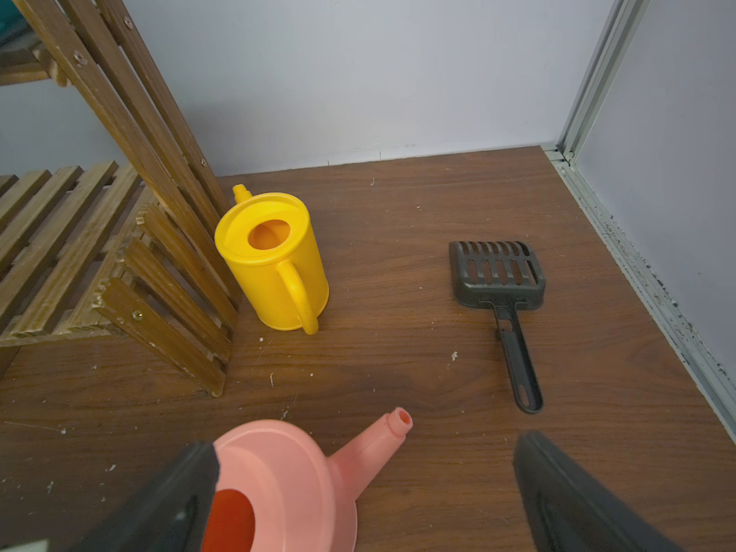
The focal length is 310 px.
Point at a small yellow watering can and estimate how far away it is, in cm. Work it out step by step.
Pixel: (275, 236)
Opposite edges: (253, 196), (289, 330)
Size in pixels = sqrt((289 - 253)**2 + (330 - 196)**2) = 139 px
Physical size ~ 14.6 cm
Depth = focal length * physical size / size in pixels = 310 * 14.6 / 139 = 32.6 cm
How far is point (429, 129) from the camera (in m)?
0.544
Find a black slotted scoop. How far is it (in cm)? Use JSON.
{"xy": [499, 280], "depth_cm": 33.8}
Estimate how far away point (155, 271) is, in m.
0.256
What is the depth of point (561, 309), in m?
0.351
